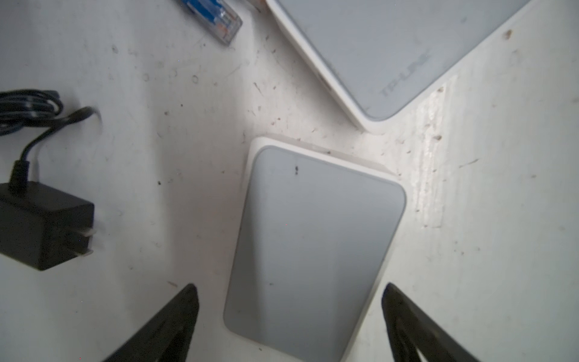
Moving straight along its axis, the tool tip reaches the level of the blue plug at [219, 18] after 5 cm.
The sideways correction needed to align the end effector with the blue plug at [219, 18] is 3 cm to the left.
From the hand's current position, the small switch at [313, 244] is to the right.
